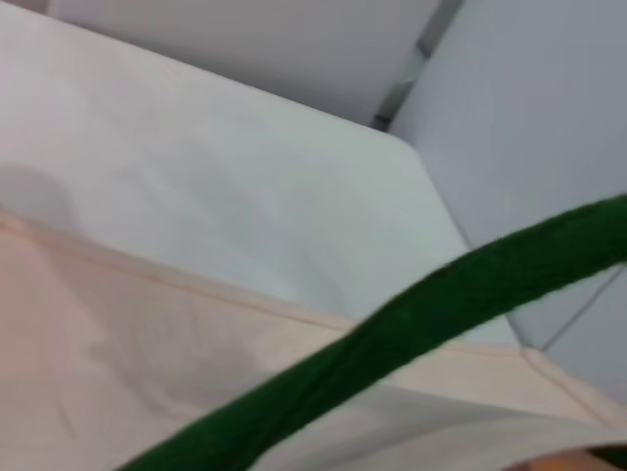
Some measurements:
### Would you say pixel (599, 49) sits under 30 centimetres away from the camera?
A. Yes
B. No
B

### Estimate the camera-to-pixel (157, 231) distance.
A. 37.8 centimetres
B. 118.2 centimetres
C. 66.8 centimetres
A

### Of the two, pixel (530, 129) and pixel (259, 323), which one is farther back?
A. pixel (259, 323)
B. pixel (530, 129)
B

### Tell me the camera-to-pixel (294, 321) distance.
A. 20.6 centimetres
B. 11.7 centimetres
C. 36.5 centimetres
C

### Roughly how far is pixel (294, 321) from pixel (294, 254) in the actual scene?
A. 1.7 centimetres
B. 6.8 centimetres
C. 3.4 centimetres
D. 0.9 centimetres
B

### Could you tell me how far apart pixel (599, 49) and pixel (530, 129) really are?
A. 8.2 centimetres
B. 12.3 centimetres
A

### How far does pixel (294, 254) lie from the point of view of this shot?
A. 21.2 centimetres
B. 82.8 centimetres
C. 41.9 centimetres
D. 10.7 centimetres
C

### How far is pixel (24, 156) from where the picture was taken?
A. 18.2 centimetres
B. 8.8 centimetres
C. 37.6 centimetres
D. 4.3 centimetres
C

